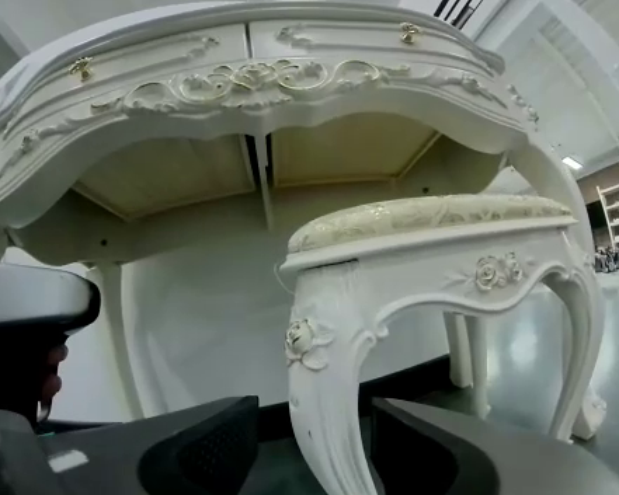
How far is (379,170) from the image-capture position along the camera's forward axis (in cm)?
48.4

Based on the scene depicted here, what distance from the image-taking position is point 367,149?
0.402 meters

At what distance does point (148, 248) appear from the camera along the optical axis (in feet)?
1.450

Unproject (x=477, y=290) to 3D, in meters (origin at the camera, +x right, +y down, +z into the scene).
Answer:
(0.135, 0.029, 0.141)

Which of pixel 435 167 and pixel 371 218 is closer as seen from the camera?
pixel 371 218

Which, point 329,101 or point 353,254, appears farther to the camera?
point 329,101

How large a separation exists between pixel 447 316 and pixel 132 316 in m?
0.874

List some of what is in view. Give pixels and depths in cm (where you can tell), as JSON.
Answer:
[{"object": "table", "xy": [243, 82]}, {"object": "cushioned stool", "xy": [427, 232], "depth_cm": 14.7}]

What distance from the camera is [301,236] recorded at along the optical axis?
151 millimetres

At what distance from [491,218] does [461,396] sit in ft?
1.856

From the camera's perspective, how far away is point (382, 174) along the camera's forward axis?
50.4cm

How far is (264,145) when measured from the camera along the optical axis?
234mm

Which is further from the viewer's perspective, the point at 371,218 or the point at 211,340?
the point at 211,340

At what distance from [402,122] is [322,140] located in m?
0.140

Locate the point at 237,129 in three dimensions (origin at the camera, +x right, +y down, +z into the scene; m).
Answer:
(-0.064, -0.109, 0.184)

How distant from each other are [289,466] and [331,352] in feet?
1.557

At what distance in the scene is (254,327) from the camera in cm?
50.0

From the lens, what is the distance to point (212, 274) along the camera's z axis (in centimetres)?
51.6
